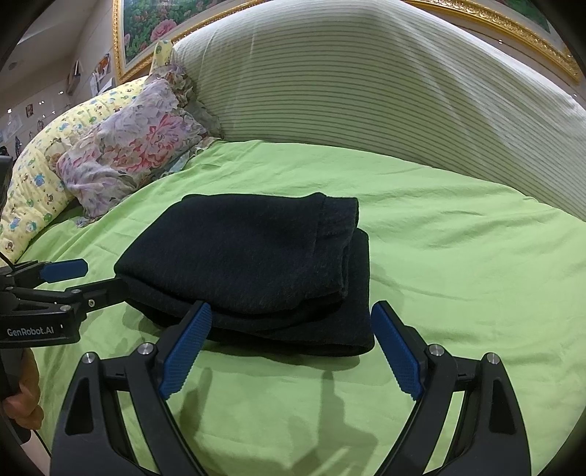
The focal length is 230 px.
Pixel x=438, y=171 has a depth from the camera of 0.315 m.
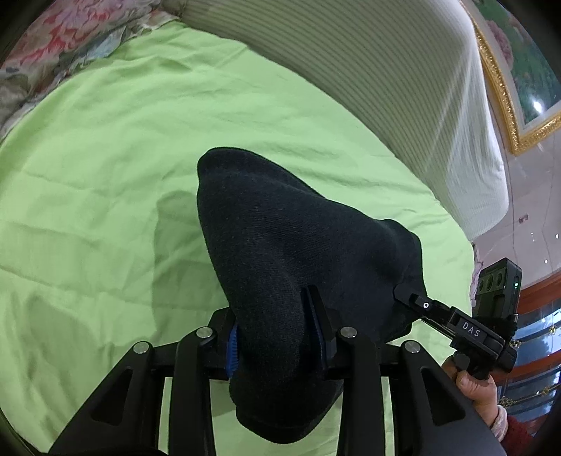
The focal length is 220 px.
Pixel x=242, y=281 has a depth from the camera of 0.096 m.
